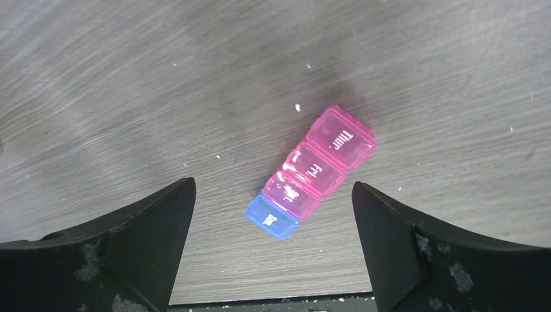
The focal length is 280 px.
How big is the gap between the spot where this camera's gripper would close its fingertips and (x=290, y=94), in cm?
7.7

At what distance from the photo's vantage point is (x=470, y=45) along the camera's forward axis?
15.8cm

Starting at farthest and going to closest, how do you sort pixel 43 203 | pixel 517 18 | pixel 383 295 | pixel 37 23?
pixel 43 203 > pixel 37 23 > pixel 517 18 > pixel 383 295

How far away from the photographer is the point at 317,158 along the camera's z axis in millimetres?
189

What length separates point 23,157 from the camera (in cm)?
29.5

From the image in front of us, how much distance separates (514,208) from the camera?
0.641 ft

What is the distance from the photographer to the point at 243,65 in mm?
195

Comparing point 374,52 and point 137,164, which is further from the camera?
point 137,164

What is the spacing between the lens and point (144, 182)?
0.269m

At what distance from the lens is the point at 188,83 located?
211mm

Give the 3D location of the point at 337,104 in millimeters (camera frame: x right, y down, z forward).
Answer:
(41, -36, 191)

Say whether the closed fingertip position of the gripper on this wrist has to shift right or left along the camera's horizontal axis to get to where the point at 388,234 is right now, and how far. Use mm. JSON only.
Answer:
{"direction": "right", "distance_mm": 44}

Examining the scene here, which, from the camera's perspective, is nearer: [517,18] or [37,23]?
[517,18]

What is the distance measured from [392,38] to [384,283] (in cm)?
13.6

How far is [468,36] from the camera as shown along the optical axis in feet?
0.513

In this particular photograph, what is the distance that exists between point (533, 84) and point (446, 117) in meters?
0.046

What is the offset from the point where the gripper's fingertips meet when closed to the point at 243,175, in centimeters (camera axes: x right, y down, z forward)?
(-2.5, -0.1, 8.8)

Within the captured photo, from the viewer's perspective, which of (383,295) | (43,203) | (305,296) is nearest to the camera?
(383,295)

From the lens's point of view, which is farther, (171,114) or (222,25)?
(171,114)

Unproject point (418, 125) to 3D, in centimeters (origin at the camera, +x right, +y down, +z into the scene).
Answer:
(9.3, -2.1, 18.5)

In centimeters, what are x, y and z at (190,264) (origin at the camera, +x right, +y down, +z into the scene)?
(-9.6, 11.9, 31.0)

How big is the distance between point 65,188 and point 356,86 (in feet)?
1.036

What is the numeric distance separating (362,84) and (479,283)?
0.145 meters

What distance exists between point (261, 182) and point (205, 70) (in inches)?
3.87

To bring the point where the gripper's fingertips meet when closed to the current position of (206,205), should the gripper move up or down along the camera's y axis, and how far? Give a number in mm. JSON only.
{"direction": "down", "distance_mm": 29}

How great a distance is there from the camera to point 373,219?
0.389 ft

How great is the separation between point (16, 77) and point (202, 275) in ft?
0.856
